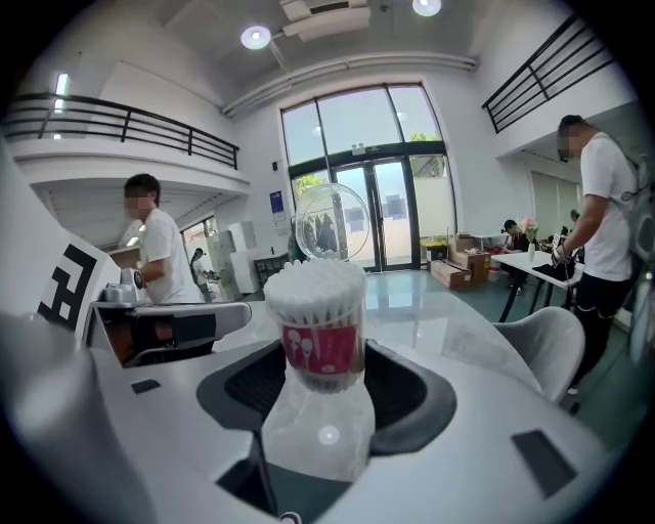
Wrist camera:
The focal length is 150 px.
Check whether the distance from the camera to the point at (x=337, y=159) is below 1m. no
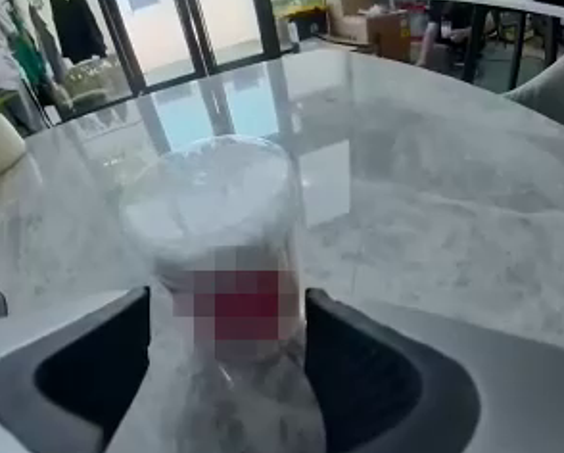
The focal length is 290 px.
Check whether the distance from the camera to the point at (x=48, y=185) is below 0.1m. no
